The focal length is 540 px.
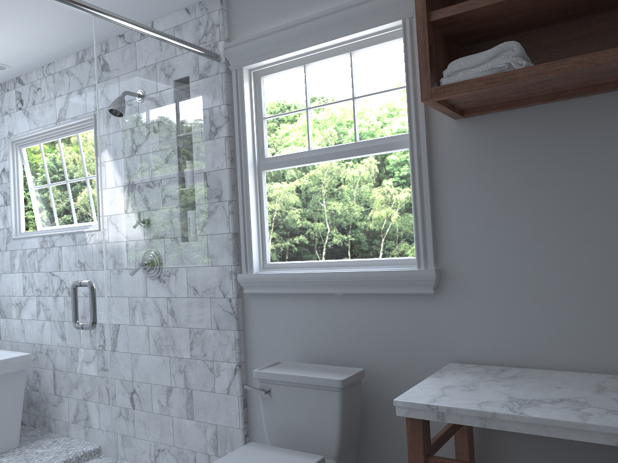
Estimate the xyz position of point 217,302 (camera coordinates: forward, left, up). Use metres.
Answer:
(5.29, 0.90, -0.71)

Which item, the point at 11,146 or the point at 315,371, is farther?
the point at 11,146

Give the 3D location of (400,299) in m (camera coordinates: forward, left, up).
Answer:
(2.22, -0.38, -0.28)

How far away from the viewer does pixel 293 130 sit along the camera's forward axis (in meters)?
15.6

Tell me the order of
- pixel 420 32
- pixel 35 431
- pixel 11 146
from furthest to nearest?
pixel 11 146, pixel 35 431, pixel 420 32

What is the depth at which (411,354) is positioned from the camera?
219 centimetres

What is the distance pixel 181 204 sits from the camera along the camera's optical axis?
5.64 m

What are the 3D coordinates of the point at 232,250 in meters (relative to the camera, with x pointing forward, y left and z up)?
(2.67, 0.38, -0.09)

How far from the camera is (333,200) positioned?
589 inches

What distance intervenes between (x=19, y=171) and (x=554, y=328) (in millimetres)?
5624

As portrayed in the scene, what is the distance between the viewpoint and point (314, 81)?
15.8 m

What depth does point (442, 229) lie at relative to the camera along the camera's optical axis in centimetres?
212

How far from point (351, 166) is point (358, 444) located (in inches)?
514

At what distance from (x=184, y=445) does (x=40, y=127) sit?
3719 mm

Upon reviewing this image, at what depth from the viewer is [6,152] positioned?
580 centimetres

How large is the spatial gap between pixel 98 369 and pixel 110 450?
0.69 metres

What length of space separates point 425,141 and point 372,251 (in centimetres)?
1247

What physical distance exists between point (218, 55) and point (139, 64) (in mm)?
4029

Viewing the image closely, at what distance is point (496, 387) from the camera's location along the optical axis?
5.59 ft

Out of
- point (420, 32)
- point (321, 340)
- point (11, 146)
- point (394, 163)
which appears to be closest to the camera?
point (420, 32)

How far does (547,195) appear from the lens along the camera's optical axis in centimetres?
191

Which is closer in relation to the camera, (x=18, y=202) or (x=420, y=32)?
(x=420, y=32)
